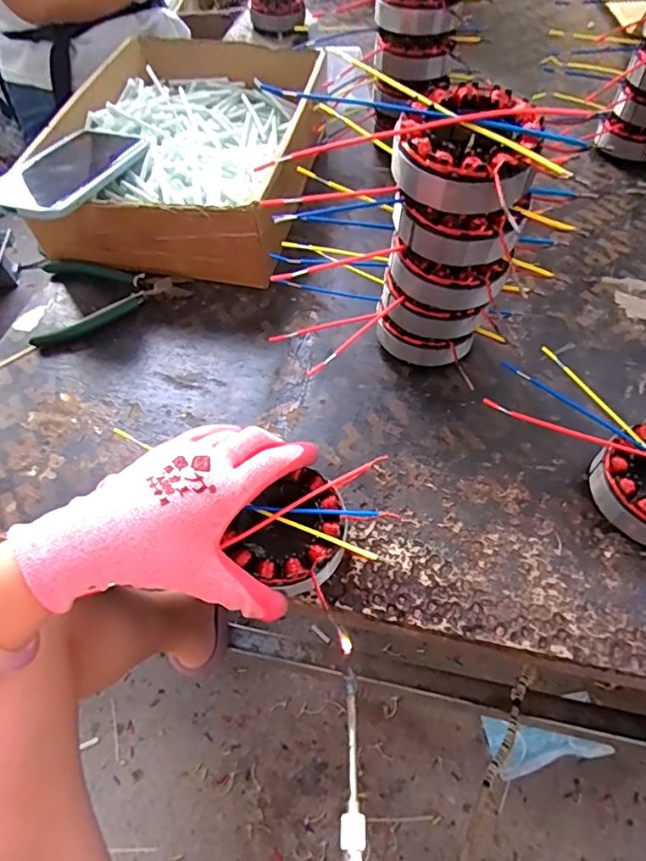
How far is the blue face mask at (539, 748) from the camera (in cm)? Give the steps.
Opposite edges: (481, 722), (614, 752)
Actual size across the line of sight: about 20.0 cm
Size in pixels = sqrt((614 - 481)^2 + (752 - 722)^2) = 136 px
Focal length: about 520 px
Depth = focal length * actual size / size in pixels = 520 * 20.0 / 136 = 76.5 cm
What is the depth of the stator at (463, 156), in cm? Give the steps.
Opposite edges: (391, 170), (534, 171)
Actual size across the line of sight: about 8.9 cm
Size in pixels = sqrt((534 - 391)^2 + (171 - 170)^2) = 143 px
Depth = focal length * actual size / size in pixels = 520 * 8.9 / 143 = 32.4 cm
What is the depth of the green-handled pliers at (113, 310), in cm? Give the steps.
Opposite edges: (41, 267), (190, 292)
Actual size across the line of sight: about 15.0 cm
Size in pixels = sqrt((190 - 41)^2 + (292 - 267)^2) = 151 px
Depth = focal length * actual size / size in pixels = 520 * 15.0 / 151 = 51.7 cm
